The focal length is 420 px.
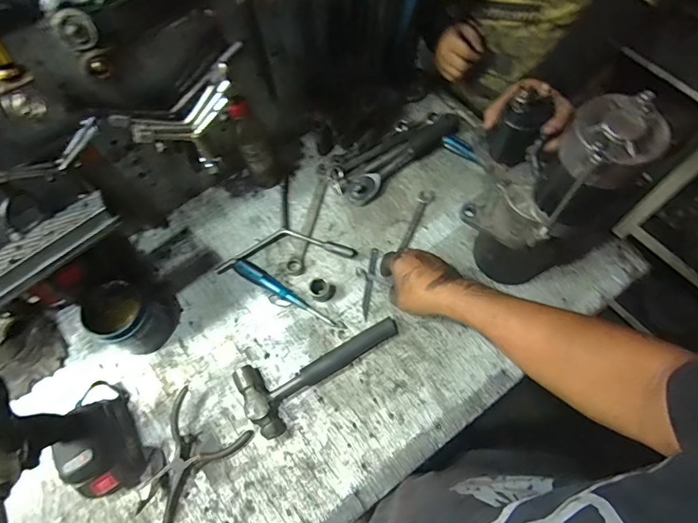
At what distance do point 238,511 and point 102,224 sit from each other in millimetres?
409

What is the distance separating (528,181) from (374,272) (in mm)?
273

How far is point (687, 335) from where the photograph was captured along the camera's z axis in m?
1.37

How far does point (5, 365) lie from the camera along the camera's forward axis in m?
0.65

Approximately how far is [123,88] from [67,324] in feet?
1.31

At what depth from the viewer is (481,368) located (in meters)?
0.63

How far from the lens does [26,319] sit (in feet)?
2.22

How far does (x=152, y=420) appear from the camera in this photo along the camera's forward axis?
618 millimetres

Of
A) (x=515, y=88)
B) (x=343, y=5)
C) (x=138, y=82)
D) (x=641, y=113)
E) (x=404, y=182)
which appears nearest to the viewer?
(x=641, y=113)

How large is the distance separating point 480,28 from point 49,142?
0.69 metres

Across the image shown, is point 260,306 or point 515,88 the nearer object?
point 515,88

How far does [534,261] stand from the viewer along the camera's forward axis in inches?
23.12

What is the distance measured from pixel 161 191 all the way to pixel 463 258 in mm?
525

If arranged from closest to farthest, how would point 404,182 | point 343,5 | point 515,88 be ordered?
point 515,88 < point 343,5 < point 404,182

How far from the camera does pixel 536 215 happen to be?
487mm

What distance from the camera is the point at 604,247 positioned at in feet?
2.30

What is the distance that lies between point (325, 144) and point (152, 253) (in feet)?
1.19

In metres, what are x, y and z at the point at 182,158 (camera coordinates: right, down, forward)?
(-0.259, -0.161, 0.657)

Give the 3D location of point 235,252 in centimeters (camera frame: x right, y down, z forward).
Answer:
(-19.3, -1.6, 72.0)

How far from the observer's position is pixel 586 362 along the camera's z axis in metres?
0.42

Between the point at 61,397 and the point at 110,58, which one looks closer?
the point at 110,58

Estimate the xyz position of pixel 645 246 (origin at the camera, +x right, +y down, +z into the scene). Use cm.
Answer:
(86.6, -4.4, 123.0)

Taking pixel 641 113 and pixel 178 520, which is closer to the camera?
pixel 641 113
